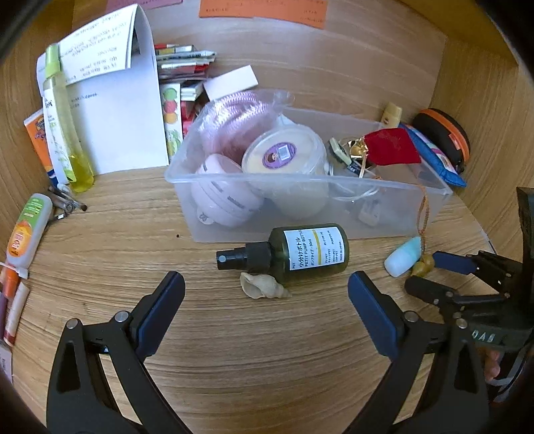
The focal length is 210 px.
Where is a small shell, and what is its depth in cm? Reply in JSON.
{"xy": [262, 285], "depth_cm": 13.7}
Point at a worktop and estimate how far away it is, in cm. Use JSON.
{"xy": [234, 351], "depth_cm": 11.3}
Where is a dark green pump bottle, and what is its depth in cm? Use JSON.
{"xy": [294, 255], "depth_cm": 12.9}
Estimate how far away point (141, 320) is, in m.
0.062
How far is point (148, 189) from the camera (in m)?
0.213
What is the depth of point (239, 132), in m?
0.154
